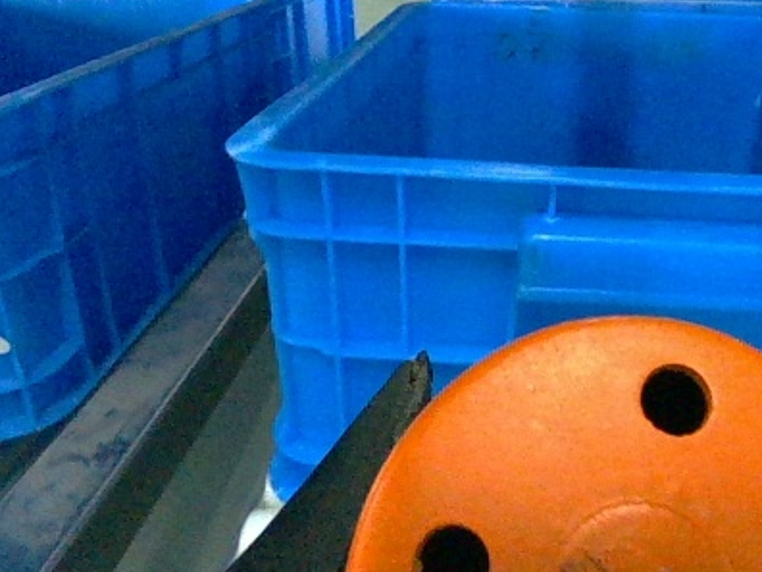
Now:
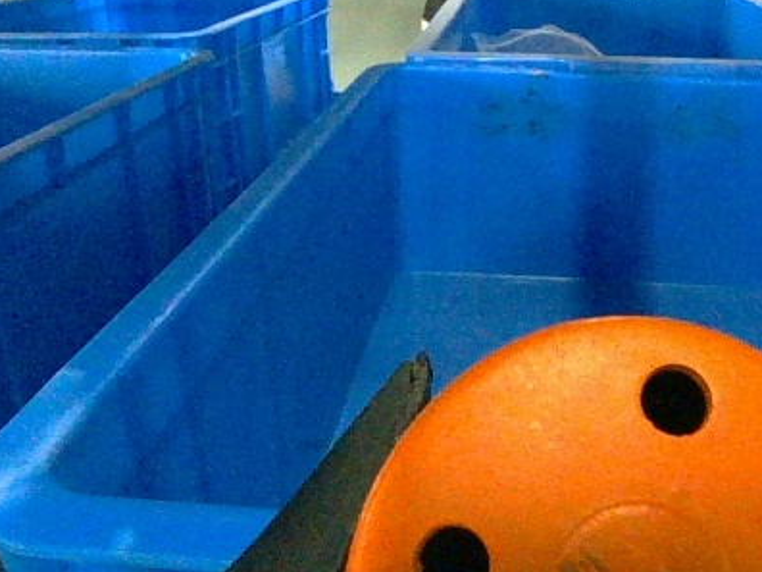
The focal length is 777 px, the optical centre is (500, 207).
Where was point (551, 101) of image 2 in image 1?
[549, 30]
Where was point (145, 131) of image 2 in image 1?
[229, 49]
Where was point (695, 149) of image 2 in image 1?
[667, 69]
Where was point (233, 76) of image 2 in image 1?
[283, 23]
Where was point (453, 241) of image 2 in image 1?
[470, 149]
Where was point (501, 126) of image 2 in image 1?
[509, 51]
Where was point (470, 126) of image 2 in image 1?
[484, 51]
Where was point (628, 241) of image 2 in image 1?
[613, 148]
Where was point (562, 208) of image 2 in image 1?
[559, 120]
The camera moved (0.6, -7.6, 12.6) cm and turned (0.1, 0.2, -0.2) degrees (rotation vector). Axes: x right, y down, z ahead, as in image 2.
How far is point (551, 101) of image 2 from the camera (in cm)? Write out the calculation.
Same point in image 1: (549, 30)
Lens distortion: small
With the camera's turn undone = (549, 30) rotated by (-0.1, -0.2, 0.2) degrees = (547, 32)
Shift in y = 32 - 101 = -69 px
Pixels from centre = 32 - 207 = -175 px
Depth = (focal length * move down - pixels from centre * move ahead) / shift = (777 * (-7.6) - (-175) * 12.6) / (-69) = (-5905.2 - (-2205)) / (-69) = -3700.2 / (-69) = 53.6 cm
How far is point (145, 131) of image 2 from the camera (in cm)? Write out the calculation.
Same point in image 1: (229, 49)
Lens distortion: small
With the camera's turn undone = (229, 49) rotated by (-0.1, -0.2, 0.2) degrees = (227, 49)
Shift in x = 227 - 145 = 82 px
Pixels from centre = 227 - 500 = -273 px
Depth = (focal length * move right - pixels from centre * move ahead) / shift = (777 * 0.6 - (-273) * 12.6) / 82 = (466.2 - (-3439.8)) / 82 = 3906 / 82 = 47.6 cm
